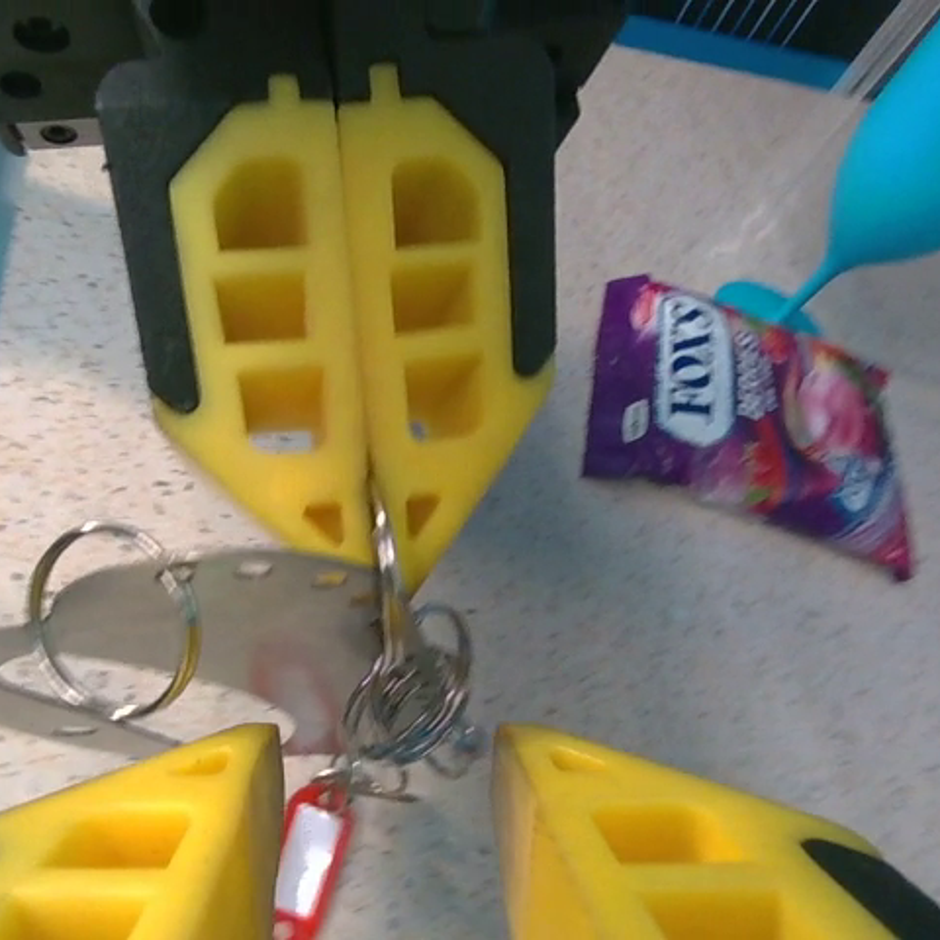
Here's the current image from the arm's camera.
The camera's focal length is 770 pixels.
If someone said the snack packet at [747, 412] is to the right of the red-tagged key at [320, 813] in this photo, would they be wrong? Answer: no
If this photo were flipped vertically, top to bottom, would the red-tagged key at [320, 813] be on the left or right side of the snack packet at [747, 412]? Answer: left
